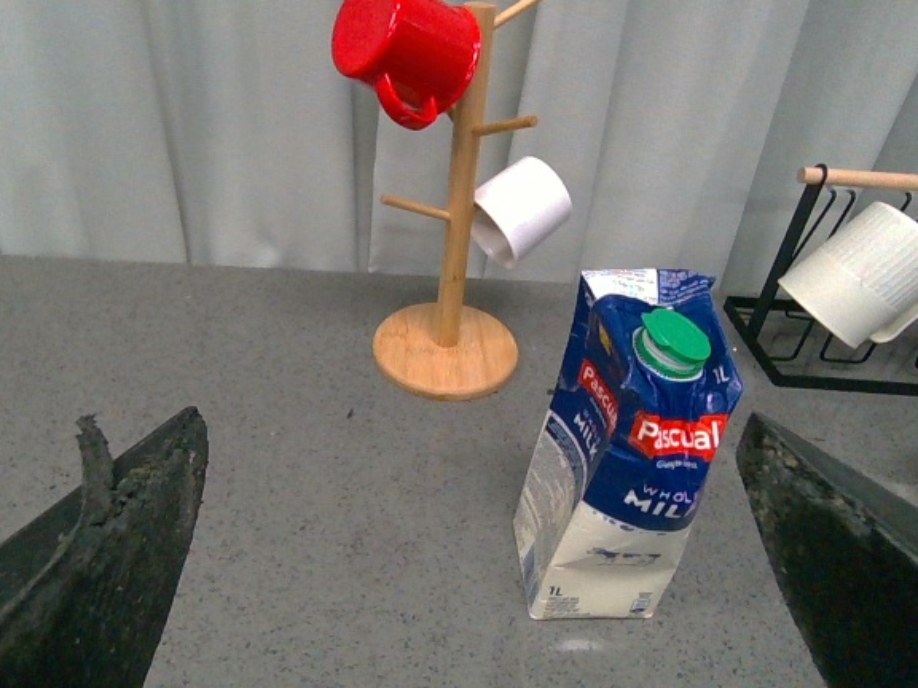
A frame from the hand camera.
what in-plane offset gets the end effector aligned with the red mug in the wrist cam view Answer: left: 0.7 centimeters, up: 1.9 centimeters
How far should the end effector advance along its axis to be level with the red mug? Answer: 32.7 centimeters
